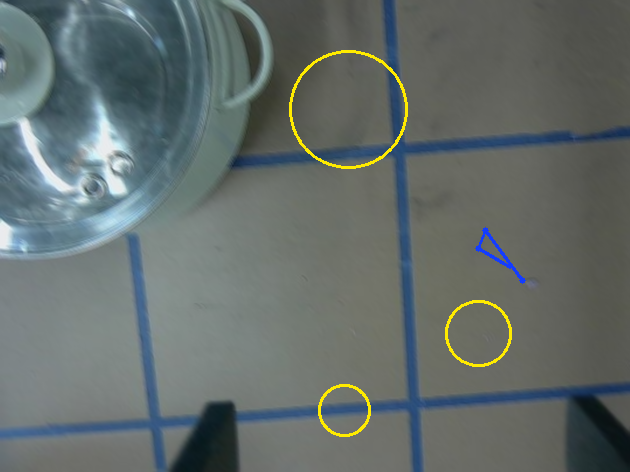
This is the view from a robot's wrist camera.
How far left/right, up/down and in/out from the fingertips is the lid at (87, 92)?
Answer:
Left: 7.6 in; up: 4.7 in; forward: 8.4 in
